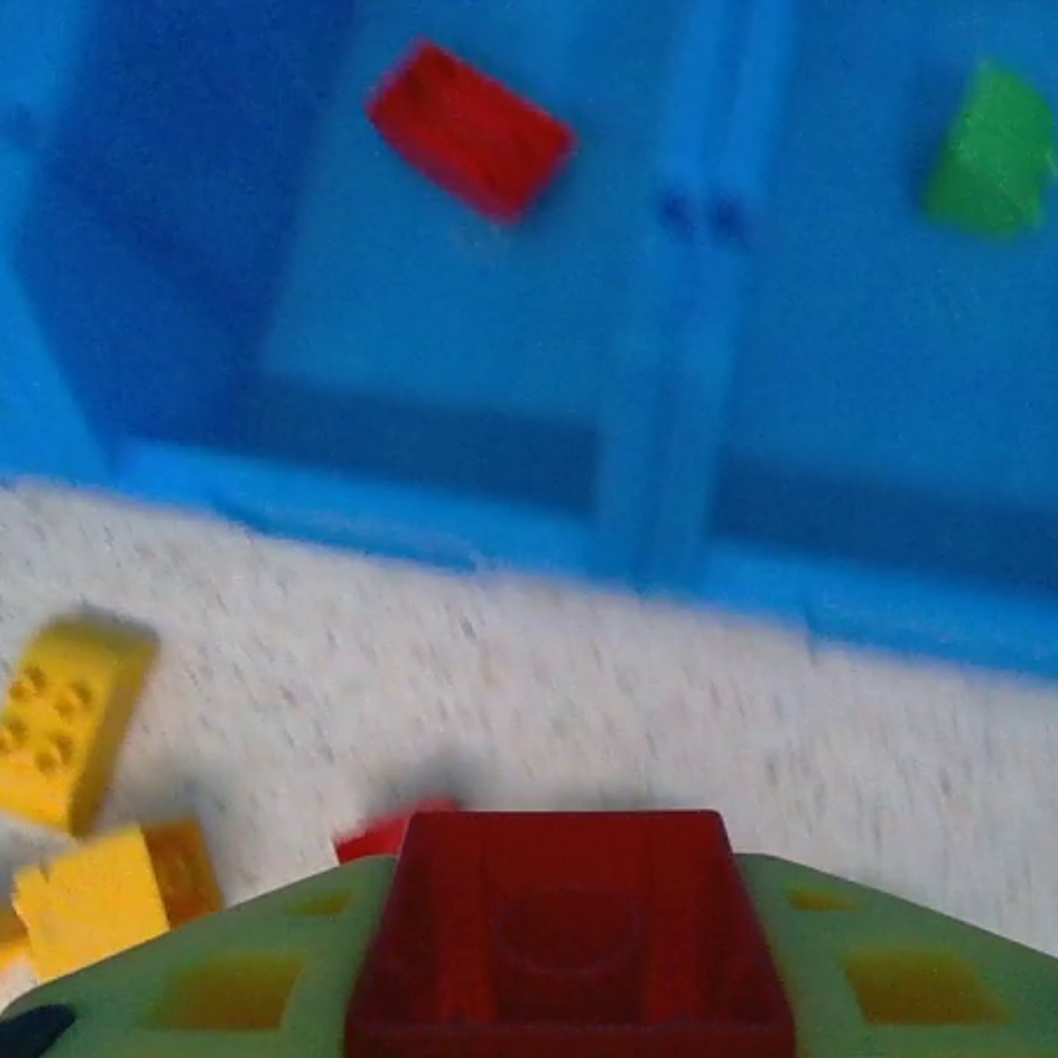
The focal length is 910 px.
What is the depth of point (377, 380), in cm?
29.3
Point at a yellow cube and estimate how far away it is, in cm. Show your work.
Location: (77, 680)
Edges: (28, 817), (99, 620)
Span in pixels = √((99 − 28)² + (817 − 620)²) = 209 px
Actual span ≈ 6.2 cm
Depth = focal length × actual span ÷ span in pixels = 910 × 6.2 ÷ 209 = 27.0 cm
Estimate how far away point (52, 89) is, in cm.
19.5
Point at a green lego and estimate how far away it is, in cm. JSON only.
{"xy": [998, 168], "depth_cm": 25.6}
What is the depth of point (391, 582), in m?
0.283
